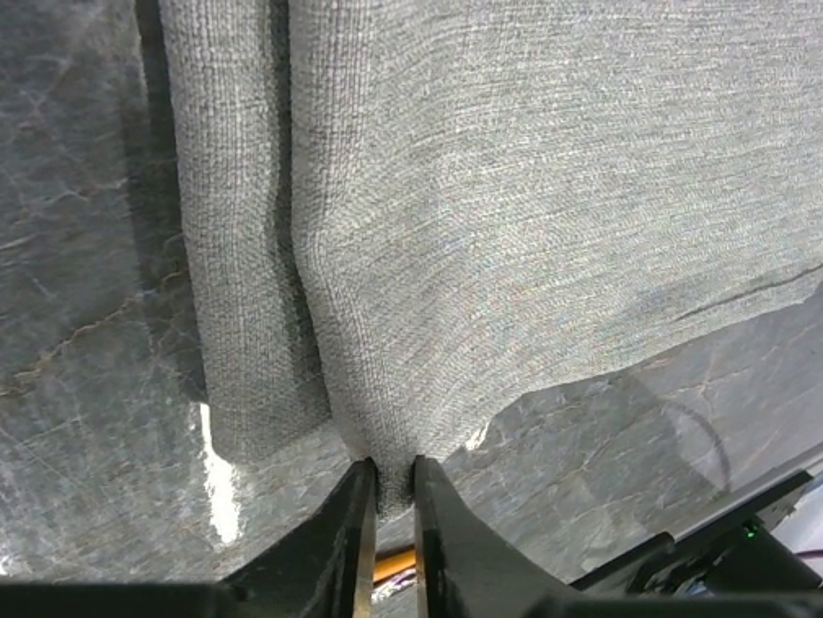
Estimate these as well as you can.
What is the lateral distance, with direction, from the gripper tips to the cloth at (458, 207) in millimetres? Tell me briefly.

14 millimeters right, roughly.

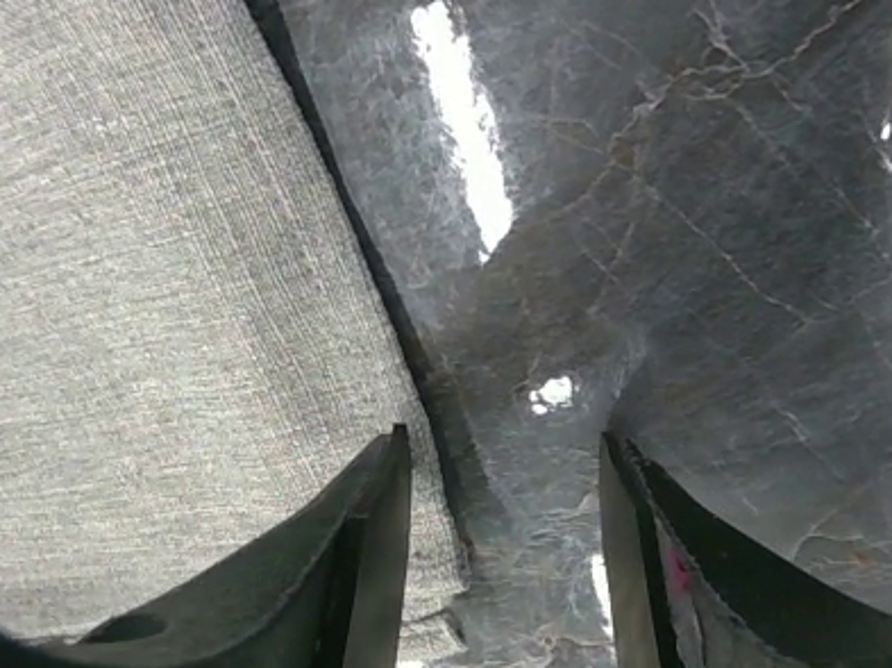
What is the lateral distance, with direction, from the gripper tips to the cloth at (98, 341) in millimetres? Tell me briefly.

78 millimeters left, roughly.

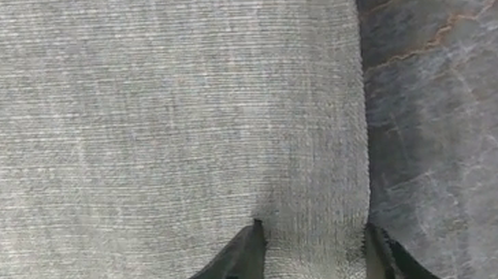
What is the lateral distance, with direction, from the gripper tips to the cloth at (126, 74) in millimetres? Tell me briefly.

48 millimeters left, roughly.

